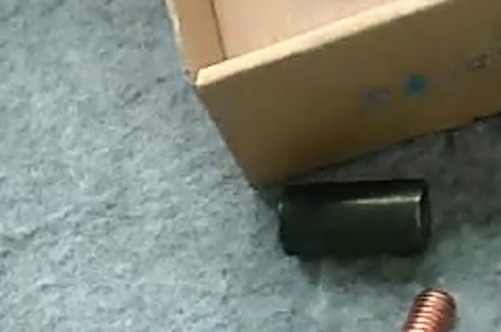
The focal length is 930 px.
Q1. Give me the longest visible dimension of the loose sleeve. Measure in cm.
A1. 3.6

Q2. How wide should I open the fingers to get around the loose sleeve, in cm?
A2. 1.8

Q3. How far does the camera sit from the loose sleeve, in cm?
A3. 22.0

